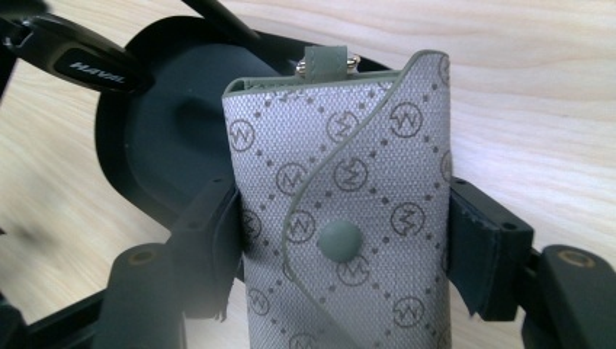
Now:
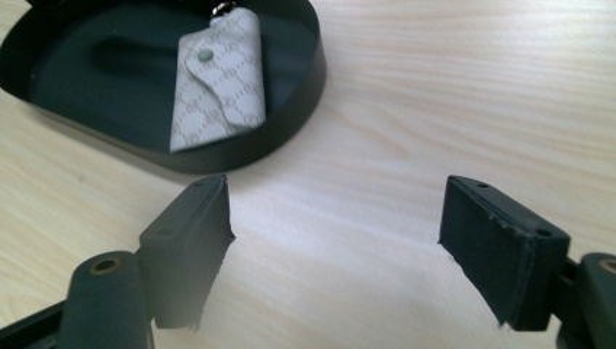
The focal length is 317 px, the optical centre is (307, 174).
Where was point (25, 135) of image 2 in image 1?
[141, 218]
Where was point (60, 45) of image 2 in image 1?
[141, 105]
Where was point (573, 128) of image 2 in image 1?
out of view
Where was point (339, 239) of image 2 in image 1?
out of view
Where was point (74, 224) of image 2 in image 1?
[210, 326]
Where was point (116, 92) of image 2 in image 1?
[211, 177]
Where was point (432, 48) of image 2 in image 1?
[604, 158]
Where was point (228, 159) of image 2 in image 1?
hidden
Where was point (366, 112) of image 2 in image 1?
hidden
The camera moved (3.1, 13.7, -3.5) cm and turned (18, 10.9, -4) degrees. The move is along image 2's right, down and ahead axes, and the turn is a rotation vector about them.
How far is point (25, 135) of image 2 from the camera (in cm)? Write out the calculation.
Same point in image 1: (141, 218)
Lens distortion: small
Corrected for the turn = (141, 218) rotated by (-18, -10.9, 4) degrees = (23, 325)
Shift in y = 325 - 135 = 190 px
Pixels from centre = 325 - 174 = 151 px
Depth = (focal length * move down - pixels from centre * move ahead) / shift = (317 * 13.7 - 151 * (-3.5)) / 190 = (4342.9 - (-528.5)) / 190 = 4871.4 / 190 = 25.6 cm
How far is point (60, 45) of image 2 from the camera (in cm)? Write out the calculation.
Same point in image 1: (141, 105)
Lens distortion: small
Corrected for the turn = (141, 105) rotated by (-18, -10.9, 4) degrees = (63, 189)
Shift in y = 189 - 45 = 144 px
Pixels from centre = 189 - 174 = 15 px
Depth = (focal length * move down - pixels from centre * move ahead) / shift = (317 * 13.7 - 15 * (-3.5)) / 144 = (4342.9 - (-52.5)) / 144 = 4395.4 / 144 = 30.5 cm
